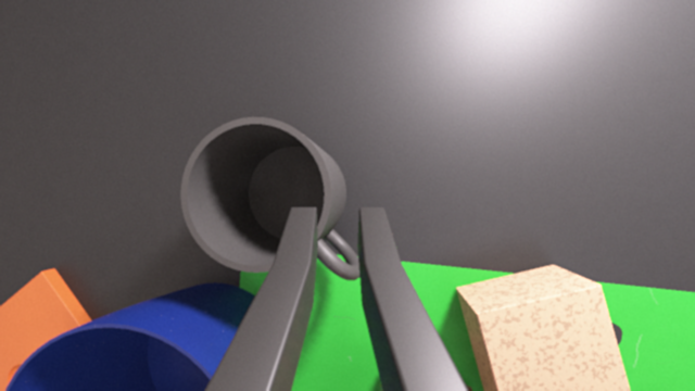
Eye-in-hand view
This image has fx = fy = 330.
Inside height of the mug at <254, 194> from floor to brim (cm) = 9.1
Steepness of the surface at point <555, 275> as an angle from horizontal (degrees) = 90
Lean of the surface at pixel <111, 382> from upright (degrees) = 5
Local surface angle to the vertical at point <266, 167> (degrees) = 89
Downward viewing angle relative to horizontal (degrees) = 84
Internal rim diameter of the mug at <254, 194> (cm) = 8.3
